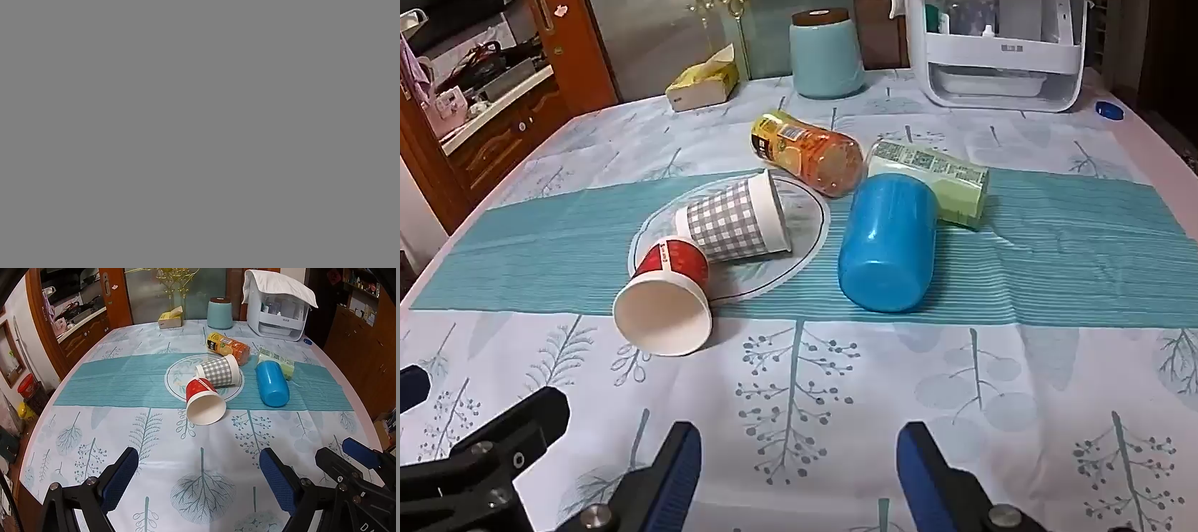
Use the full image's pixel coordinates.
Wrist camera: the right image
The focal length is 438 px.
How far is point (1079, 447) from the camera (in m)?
0.226
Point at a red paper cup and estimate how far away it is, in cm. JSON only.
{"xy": [668, 297], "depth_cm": 29.8}
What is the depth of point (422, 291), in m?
0.476
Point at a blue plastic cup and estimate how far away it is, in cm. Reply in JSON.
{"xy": [885, 247], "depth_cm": 29.2}
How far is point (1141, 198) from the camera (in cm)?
37.5
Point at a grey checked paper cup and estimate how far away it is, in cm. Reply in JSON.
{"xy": [737, 221], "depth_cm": 34.2}
